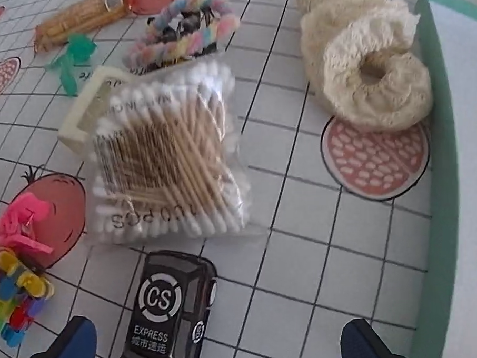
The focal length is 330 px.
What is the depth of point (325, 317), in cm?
15.7
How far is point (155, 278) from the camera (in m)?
0.153
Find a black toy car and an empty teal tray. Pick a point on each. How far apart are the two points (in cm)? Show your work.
Black toy car: pixel (168, 331), depth ≈ 14.6 cm
Empty teal tray: pixel (437, 172), depth ≈ 16.4 cm
Gap in the image plane ≈ 17.7 cm
Depth gap = 16.4 - 14.6 = 1.8 cm
Total distance = √(gap in the image plane² + depth gap²) = √(17.7² + 1.8²) = 17.8 cm
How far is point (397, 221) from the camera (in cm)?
16.6
